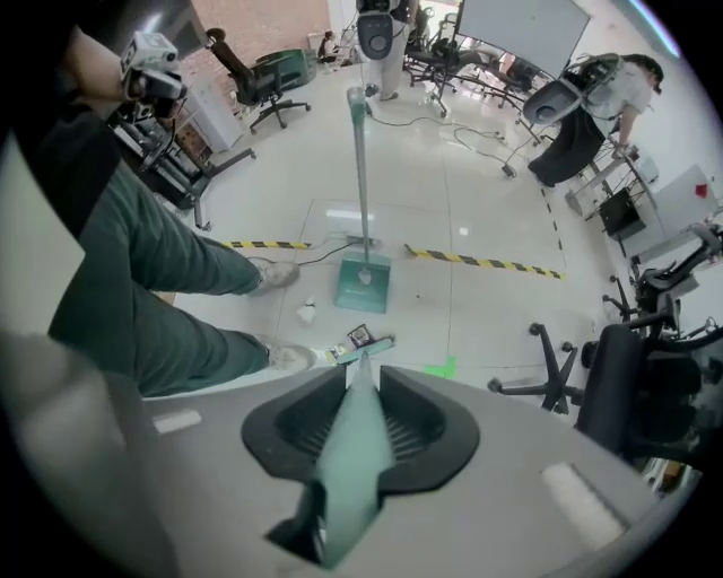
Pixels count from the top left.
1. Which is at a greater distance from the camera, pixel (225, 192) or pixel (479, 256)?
Pixel (225, 192).
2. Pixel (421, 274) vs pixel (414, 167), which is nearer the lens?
Pixel (421, 274).
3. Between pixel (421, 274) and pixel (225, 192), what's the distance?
About 157.8 cm.
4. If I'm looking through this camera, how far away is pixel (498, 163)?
About 99.2 cm.
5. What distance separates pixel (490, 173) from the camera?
About 95.8 cm.
